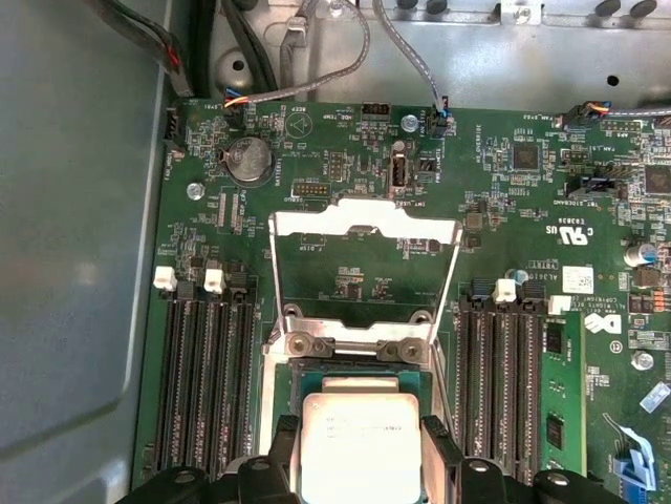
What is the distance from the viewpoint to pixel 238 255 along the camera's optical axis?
182mm

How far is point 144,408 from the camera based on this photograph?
175 mm

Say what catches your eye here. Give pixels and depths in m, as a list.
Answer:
- cpu cover (367,219): 0.129 m

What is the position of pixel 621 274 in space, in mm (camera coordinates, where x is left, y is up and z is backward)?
(-122, -8, -176)

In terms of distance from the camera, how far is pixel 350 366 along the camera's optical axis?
15.9 cm

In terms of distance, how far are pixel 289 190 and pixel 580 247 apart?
129 mm

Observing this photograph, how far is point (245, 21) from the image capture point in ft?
0.694

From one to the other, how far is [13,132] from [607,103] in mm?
204

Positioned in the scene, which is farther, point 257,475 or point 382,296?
point 382,296

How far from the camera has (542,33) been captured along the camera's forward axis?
8.05 inches

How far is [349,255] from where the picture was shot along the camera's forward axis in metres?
0.181

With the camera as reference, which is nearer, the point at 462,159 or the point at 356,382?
the point at 356,382

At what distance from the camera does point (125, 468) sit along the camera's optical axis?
0.562 ft

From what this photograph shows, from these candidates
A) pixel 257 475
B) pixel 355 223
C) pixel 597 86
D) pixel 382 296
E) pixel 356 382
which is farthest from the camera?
pixel 597 86

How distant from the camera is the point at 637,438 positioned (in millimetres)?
154

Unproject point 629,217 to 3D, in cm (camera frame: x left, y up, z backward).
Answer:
(-12.8, 1.7, -17.9)

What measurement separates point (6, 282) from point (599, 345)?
0.210 m

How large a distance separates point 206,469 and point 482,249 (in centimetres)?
14.9
